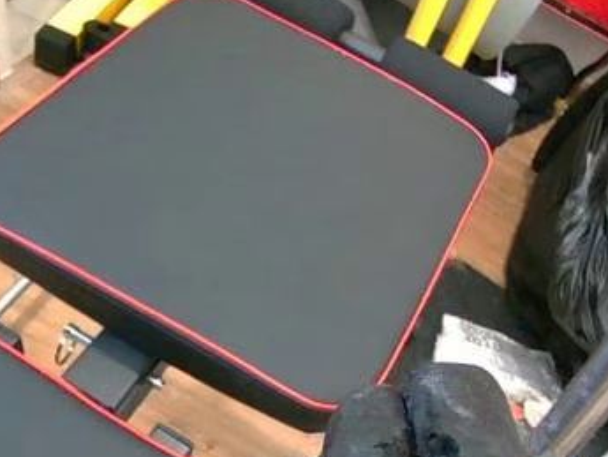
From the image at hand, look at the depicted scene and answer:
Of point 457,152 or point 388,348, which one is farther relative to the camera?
point 457,152

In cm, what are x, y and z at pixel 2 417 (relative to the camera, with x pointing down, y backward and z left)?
(9.1, -35.0, 14.5)

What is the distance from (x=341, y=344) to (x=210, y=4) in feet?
1.055

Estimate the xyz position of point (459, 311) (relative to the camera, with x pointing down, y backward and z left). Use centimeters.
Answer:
(12.3, -104.0, -23.3)

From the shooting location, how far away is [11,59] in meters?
1.116

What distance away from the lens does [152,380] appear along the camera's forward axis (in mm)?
450

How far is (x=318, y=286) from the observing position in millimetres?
446

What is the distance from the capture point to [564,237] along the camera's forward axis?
2.976 feet

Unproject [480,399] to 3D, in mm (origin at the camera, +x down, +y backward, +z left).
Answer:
(21, -85, -22)

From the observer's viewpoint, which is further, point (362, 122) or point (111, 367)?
point (362, 122)

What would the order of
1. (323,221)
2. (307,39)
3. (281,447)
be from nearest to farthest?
(323,221) → (307,39) → (281,447)

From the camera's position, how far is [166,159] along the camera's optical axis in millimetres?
485

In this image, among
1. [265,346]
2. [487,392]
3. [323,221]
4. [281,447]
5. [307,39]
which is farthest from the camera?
[281,447]

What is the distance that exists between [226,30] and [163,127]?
124mm

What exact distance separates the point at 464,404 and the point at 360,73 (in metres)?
0.525

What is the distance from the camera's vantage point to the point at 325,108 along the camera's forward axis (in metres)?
0.551

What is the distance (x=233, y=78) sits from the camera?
1.804 feet

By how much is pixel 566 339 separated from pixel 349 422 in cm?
94.6

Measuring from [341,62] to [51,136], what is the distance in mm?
236

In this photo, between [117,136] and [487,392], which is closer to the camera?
[487,392]

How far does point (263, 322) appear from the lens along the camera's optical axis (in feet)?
1.385

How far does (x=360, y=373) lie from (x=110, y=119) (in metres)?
0.241

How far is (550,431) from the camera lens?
291 mm
